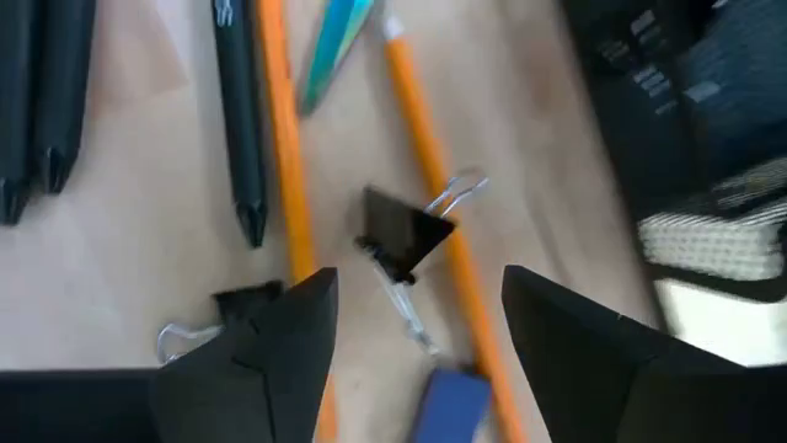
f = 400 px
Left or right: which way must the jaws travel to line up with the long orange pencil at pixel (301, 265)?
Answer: left
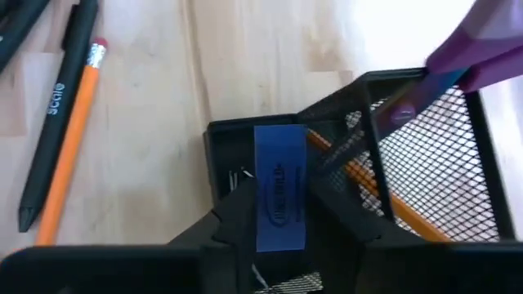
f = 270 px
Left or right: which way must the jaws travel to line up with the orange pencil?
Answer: left
